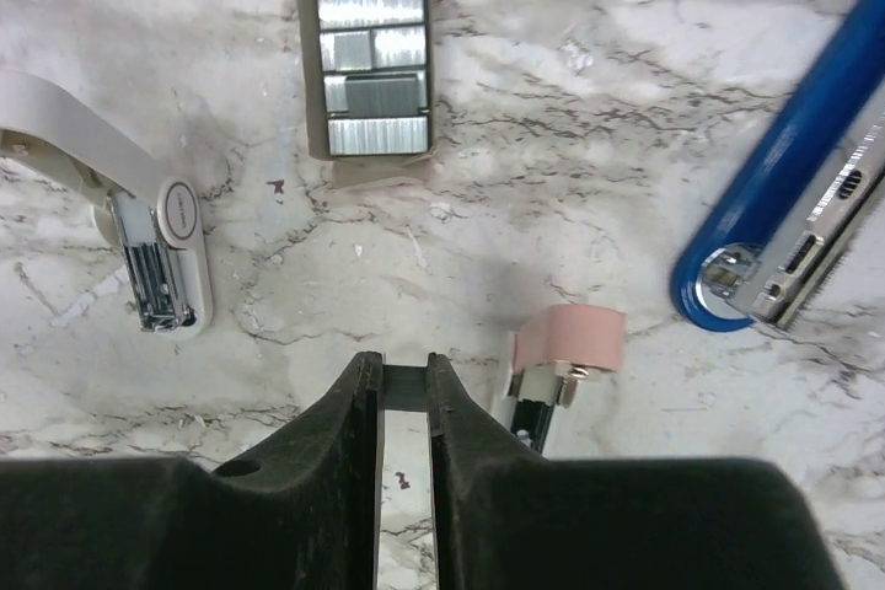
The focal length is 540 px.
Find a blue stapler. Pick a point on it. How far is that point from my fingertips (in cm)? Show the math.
Where the fingertips would meet: pixel (405, 365), depth ≈ 14.9 cm
Blue stapler: pixel (857, 119), depth ≈ 15.9 cm
Forward = object depth − fingertip depth = 15.9 − 14.9 = 1.0 cm
Right of the fingertips ≈ 13.6 cm
Down from the fingertips ≈ -7.3 cm
Straight-line distance = √(forward² + right² + down²) = √(1.0² + 13.6² + (-7.3)²) = 15.5 cm
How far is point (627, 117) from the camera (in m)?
0.181
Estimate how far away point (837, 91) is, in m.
0.163
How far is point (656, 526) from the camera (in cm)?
3.1
